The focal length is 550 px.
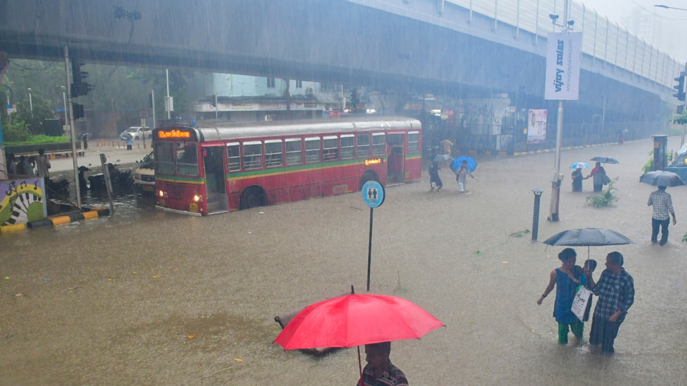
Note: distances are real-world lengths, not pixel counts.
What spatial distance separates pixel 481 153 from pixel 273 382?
3529cm

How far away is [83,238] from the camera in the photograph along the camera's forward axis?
13578 millimetres

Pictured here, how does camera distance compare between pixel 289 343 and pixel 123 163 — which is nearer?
pixel 289 343

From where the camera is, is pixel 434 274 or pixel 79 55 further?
pixel 79 55

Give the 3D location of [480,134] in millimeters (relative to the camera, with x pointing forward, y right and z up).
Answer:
(39812, 9886, 4228)

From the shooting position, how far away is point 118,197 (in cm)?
2058

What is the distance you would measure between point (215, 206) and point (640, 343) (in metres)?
12.3

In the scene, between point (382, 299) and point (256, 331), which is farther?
point (256, 331)

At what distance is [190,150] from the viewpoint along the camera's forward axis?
51.4 ft

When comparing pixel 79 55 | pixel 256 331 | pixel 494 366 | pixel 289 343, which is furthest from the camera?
pixel 79 55

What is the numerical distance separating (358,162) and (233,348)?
13.8m

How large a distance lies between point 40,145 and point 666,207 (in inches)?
1559

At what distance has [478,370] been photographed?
6.27m

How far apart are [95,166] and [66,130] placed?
15292mm

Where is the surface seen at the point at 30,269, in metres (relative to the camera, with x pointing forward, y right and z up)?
(10.88, -6.19, -1.51)

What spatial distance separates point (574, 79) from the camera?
14055 millimetres

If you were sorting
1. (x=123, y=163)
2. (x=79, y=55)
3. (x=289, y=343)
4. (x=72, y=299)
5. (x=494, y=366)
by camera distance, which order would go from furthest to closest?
(x=123, y=163)
(x=79, y=55)
(x=72, y=299)
(x=494, y=366)
(x=289, y=343)

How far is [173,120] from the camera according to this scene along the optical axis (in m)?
16.4

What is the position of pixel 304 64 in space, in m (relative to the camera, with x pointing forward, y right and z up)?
(23.92, -1.71, 5.58)

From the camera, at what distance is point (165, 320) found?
8055mm

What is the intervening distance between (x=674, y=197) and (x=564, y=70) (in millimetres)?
8481

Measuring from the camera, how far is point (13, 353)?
6.99 m

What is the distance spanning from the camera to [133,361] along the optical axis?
672cm
